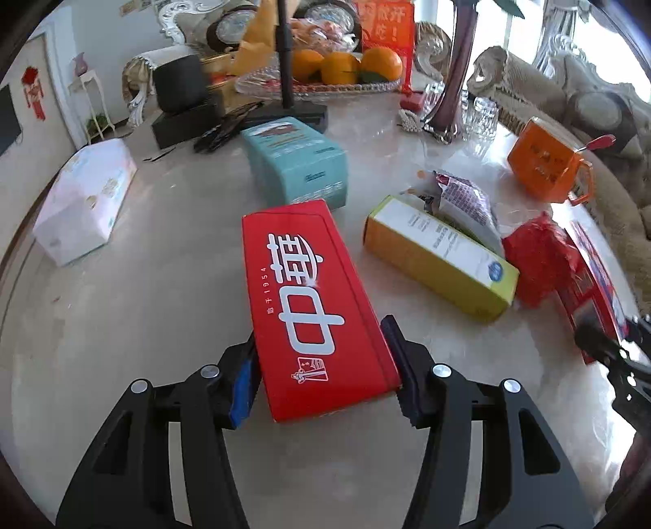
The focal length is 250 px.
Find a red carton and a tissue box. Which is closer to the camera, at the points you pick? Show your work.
Red carton: pixel (324, 355), depth ≈ 8.1 cm
Tissue box: pixel (297, 166), depth ≈ 13.5 cm
Comparison: 8.1 < 13.5
Answer: red carton
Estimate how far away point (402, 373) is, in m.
0.080
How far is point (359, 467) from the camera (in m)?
0.086
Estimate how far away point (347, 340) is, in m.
0.084
